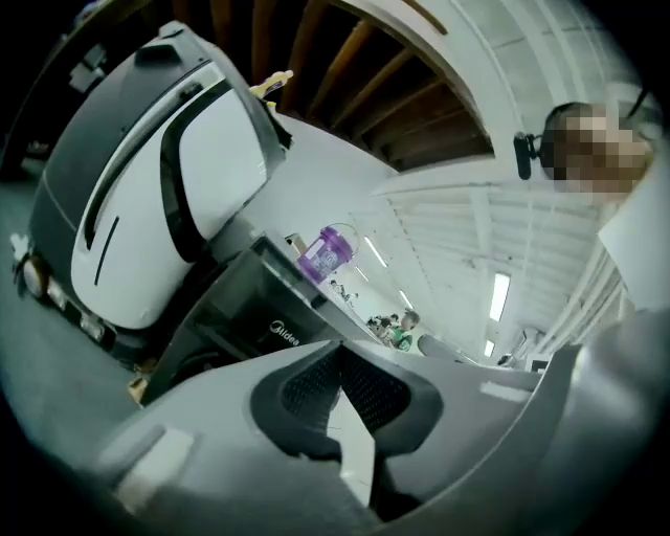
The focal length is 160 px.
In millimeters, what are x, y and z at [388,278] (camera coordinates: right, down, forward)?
(1844, 544, 5455)

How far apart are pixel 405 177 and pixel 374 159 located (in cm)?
44.4

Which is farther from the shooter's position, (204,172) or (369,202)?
(369,202)

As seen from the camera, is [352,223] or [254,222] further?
[352,223]

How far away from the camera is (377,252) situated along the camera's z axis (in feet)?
14.963

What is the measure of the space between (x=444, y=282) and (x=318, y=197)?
309.8cm

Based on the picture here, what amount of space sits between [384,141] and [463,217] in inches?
52.55

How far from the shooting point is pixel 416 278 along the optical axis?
13.116 ft

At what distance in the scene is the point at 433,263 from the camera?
2927mm

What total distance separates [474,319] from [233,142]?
4552mm

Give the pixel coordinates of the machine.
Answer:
(250, 313)

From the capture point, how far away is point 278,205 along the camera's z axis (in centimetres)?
151.7

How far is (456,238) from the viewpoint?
78.54 inches

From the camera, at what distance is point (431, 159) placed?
4.586ft

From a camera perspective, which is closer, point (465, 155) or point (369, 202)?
point (465, 155)

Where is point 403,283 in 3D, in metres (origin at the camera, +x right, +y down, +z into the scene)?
(2.142, 0.628, 4.854)

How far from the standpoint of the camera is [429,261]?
300.5 cm

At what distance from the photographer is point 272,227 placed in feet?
5.155
